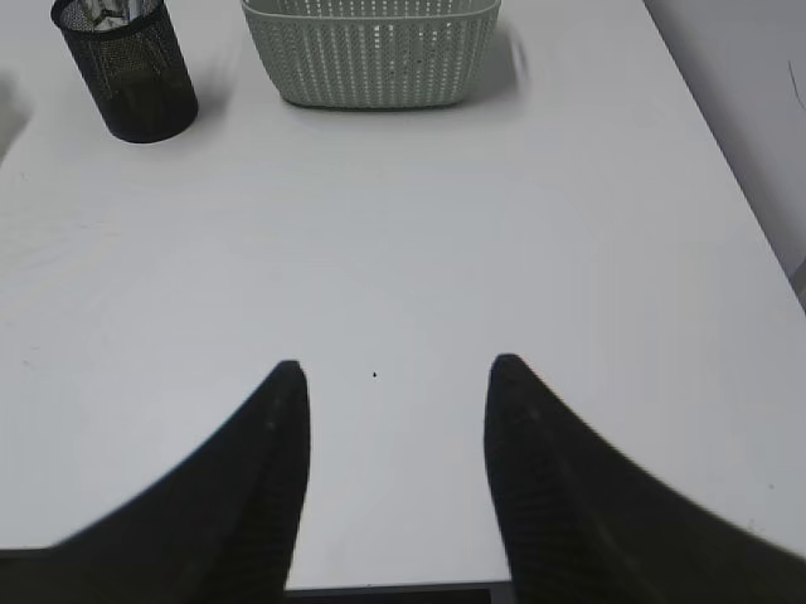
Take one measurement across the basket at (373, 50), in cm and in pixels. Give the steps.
Physical span ≈ 18.1 cm
Edges: (260, 55), (484, 55)
Apparent span = 484 - 260 = 224 px
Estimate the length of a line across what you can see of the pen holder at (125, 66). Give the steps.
Physical span ≈ 7.6 cm
Edges: (83, 79), (178, 47)
Apparent span = √((178 - 83)² + (79 - 47)²) = 100 px
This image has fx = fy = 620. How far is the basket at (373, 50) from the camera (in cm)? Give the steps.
Depth = focal length · physical span / apparent span = 620 · 18.1 / 224 = 50.1 cm
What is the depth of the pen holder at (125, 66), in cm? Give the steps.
Depth = focal length · physical span / apparent span = 620 · 7.6 / 100 = 47.1 cm
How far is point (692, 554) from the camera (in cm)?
6.2
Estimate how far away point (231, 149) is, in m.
0.507
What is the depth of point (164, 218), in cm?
45.9
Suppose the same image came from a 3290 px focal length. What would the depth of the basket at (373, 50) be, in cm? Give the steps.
Depth = focal length · physical span / apparent span = 3290 · 18.1 / 224 = 265.8 cm
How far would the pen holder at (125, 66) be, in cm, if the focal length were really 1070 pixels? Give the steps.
Depth = focal length · physical span / apparent span = 1070 · 7.6 / 100 = 81.3 cm
